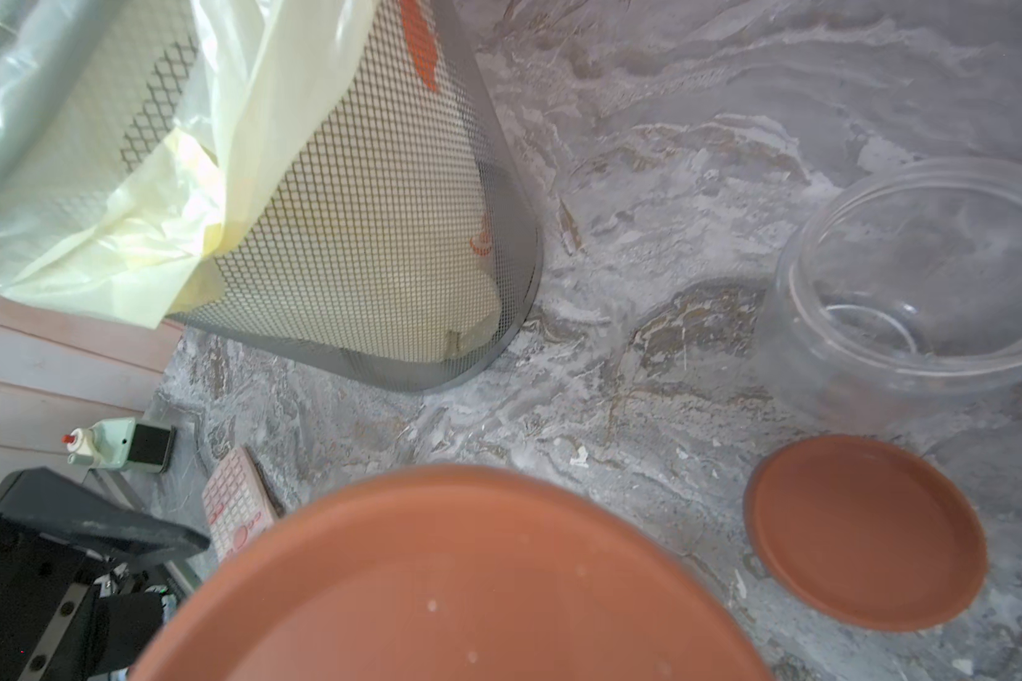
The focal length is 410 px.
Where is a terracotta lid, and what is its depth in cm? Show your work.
Location: (863, 530)
Endpoints: (825, 612), (907, 452)
Size in pixels = sqrt((907 - 825)^2 + (612 - 452)^2) = 180 px
True size ≈ 8.1 cm
Distance from the camera = focal length * true size / size in pixels = 410 * 8.1 / 180 = 18.4 cm
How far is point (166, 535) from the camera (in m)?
0.170
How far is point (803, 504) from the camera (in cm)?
21.0
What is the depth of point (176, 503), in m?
0.497
